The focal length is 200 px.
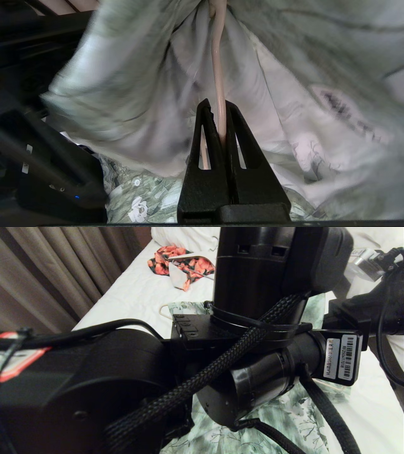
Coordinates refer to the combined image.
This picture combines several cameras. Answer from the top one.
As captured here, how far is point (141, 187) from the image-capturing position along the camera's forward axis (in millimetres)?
359

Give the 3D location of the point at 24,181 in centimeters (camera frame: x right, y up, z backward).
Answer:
(-23.2, -8.9, -26.3)

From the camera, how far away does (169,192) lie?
1.081 feet

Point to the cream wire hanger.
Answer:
[217,79]

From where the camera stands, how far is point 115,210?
14.37 inches

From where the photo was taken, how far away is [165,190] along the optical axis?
0.335 meters

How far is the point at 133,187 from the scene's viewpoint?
36.6 centimetres

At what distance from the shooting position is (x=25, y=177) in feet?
0.870

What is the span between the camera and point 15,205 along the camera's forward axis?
24.7 cm

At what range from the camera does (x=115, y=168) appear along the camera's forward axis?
1.321 ft

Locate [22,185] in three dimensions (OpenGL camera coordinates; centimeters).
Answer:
(-23.1, -9.3, -25.8)
